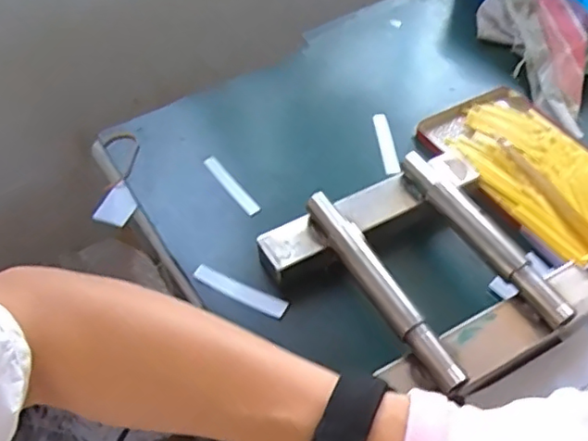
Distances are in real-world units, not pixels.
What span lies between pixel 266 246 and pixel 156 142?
184 mm

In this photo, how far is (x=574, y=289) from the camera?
0.427 metres

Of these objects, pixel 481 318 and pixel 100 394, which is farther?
pixel 481 318

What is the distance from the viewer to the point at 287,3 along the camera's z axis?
117.5 centimetres

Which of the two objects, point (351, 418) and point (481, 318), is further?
point (481, 318)

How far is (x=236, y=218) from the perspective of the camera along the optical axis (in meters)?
0.503

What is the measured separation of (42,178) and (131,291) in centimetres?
78.9

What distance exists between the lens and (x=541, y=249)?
47.5 cm

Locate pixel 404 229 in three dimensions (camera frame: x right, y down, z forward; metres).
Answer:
(0.091, 0.007, 0.488)

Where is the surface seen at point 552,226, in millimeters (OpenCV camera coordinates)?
(210, 5, 483)

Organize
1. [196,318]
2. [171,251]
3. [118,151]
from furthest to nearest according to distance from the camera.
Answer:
[118,151] → [171,251] → [196,318]

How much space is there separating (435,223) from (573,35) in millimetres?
254

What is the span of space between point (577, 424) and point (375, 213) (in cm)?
25.2

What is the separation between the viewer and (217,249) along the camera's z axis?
0.486 m

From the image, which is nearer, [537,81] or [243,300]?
[243,300]

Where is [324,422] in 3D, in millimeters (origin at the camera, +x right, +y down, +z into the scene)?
(14, 92, 268)

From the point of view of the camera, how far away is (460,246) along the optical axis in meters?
0.514

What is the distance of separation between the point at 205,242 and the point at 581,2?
1.485 ft

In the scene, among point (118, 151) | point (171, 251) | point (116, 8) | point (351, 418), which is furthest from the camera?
point (116, 8)

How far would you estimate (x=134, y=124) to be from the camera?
565mm

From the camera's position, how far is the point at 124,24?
1.028 metres

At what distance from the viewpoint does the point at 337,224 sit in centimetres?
45.0

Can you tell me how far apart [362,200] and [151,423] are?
10.15 inches
